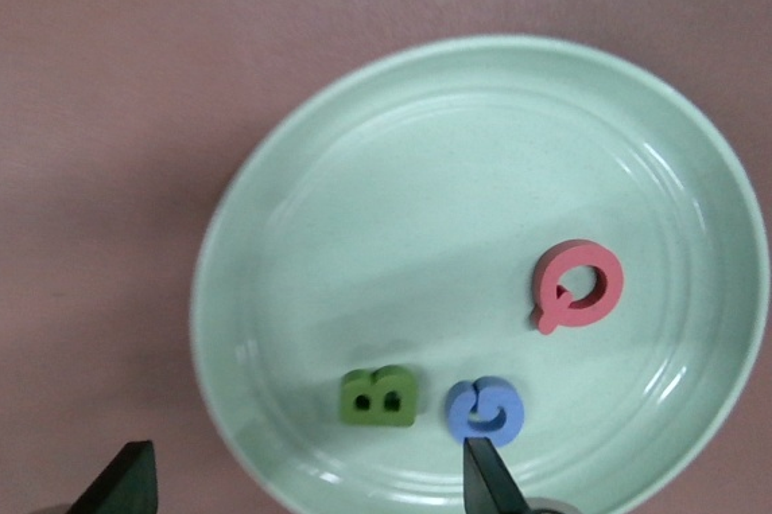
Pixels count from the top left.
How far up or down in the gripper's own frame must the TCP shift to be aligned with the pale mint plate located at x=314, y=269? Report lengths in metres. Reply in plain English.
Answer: The gripper's vertical error to the pale mint plate located at x=314, y=269, expressed in its own frame, is 0.051 meters up.
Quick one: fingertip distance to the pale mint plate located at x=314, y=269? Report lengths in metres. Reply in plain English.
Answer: The fingertips are 0.066 meters from the pale mint plate located at x=314, y=269.
